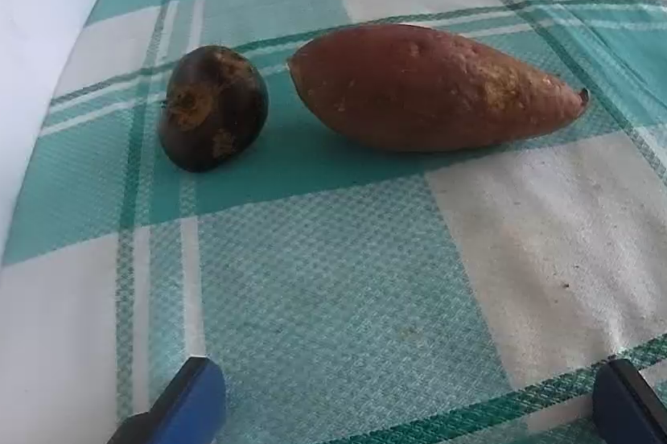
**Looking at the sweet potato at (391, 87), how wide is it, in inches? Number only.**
1.5

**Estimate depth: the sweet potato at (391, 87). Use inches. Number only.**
5.4

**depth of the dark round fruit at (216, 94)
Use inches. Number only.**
5.7

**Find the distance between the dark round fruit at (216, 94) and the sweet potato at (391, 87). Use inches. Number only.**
2.2

